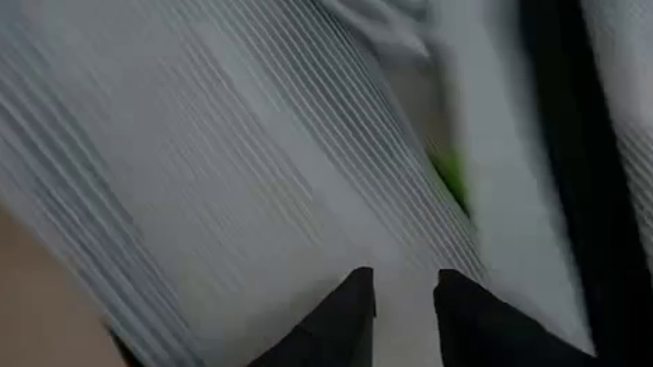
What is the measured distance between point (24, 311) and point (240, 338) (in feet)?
0.21

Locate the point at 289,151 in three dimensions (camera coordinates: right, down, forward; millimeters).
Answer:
(-11, -9, 136)

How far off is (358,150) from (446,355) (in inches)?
2.79

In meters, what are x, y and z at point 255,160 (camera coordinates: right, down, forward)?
(-0.020, -0.006, 0.132)

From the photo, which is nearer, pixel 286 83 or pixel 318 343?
pixel 318 343

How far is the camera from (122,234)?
4.56 inches

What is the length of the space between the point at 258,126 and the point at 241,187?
1.9cm

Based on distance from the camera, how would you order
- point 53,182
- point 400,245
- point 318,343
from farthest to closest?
point 400,245
point 53,182
point 318,343

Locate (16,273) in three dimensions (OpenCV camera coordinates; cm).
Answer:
(-8.7, 2.6, 13.3)

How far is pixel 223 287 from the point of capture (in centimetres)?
11.9

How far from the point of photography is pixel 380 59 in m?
0.15

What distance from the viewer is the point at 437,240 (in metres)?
0.14

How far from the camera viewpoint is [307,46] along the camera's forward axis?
0.15 metres

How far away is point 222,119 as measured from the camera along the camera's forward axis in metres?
0.13

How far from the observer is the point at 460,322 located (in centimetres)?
8.0

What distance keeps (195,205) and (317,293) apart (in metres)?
0.04

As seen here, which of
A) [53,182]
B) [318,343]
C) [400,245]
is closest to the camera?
[318,343]

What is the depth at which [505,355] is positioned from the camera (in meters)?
0.06

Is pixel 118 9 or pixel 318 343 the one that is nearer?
pixel 318 343

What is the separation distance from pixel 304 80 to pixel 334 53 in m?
0.01

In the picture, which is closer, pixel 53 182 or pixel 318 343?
pixel 318 343

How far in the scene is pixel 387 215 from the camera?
13.9cm
